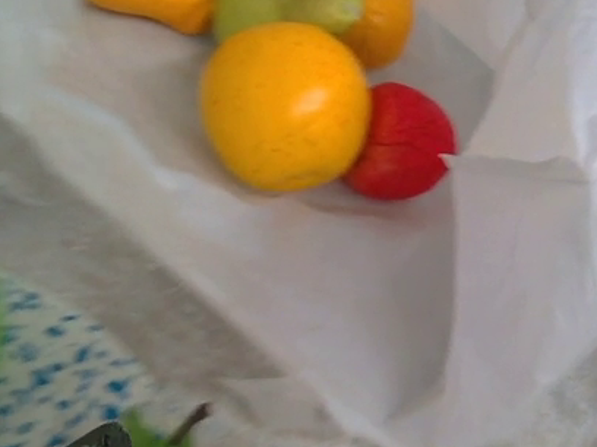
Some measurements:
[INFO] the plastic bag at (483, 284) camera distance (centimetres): 20
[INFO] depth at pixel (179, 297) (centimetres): 25
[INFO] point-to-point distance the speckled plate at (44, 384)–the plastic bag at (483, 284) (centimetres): 16
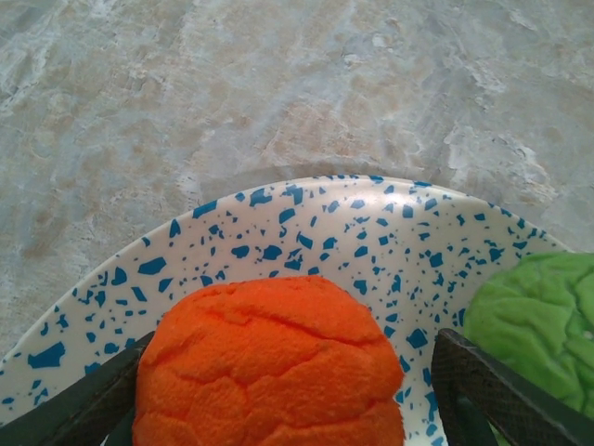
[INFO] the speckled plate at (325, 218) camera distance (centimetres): 12
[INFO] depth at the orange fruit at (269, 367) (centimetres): 6
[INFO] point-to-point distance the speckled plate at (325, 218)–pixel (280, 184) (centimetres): 2
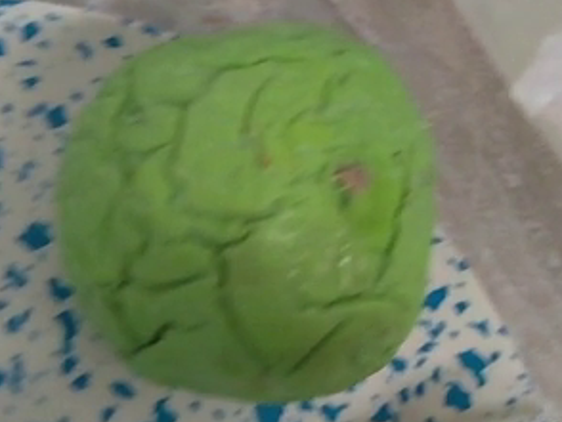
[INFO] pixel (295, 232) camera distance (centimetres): 11
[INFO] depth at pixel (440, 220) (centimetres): 20
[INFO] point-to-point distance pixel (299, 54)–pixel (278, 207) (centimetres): 3
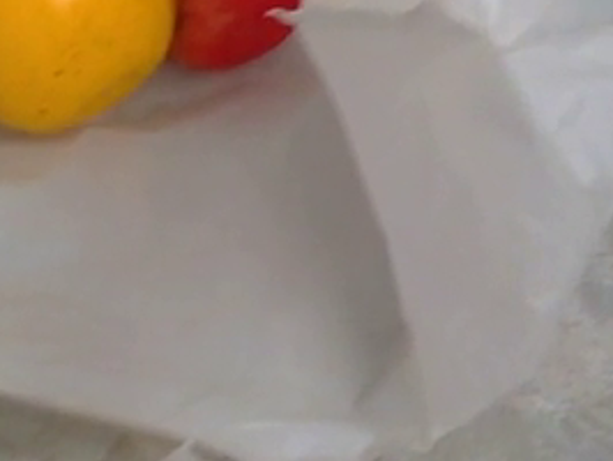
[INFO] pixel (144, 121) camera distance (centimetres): 30
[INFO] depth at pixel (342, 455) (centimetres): 26
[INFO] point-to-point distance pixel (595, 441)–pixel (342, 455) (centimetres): 8
